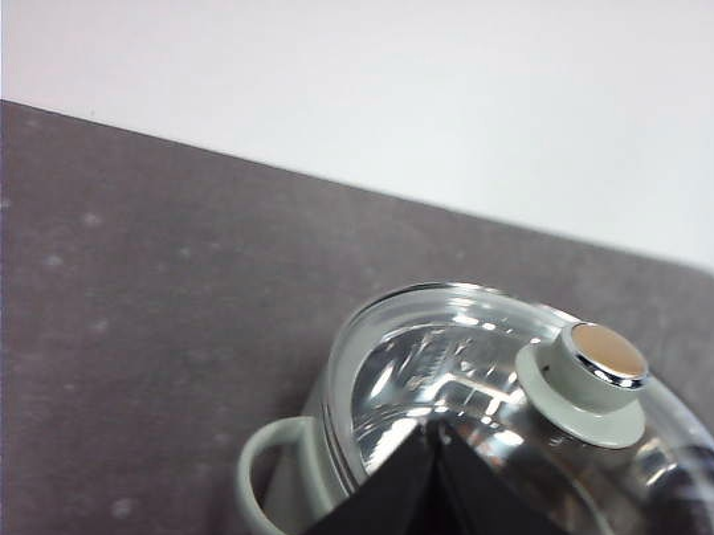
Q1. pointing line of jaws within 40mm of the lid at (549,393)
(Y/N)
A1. N

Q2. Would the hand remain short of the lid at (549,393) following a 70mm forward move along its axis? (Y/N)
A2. Y

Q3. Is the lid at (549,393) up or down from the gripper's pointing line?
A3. down

